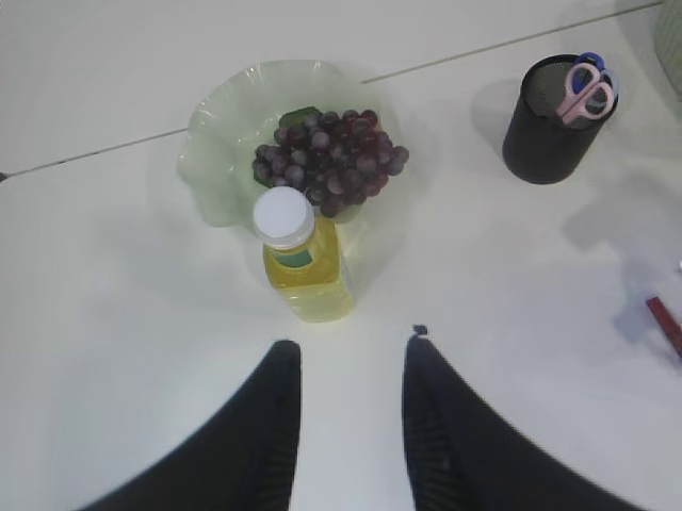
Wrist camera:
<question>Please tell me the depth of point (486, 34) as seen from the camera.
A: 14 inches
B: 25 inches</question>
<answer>B</answer>
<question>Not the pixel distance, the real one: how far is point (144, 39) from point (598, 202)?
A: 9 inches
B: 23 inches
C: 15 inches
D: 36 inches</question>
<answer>B</answer>
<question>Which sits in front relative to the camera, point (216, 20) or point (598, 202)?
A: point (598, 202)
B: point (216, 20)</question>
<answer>A</answer>
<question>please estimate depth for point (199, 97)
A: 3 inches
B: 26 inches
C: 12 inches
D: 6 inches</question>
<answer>B</answer>
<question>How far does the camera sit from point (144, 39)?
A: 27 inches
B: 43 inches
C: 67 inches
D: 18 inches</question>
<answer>A</answer>
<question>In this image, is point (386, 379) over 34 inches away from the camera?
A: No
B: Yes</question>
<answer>A</answer>
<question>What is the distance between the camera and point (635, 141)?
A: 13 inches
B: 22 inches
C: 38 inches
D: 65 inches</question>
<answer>B</answer>
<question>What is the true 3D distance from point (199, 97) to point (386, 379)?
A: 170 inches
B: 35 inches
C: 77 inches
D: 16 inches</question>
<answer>D</answer>
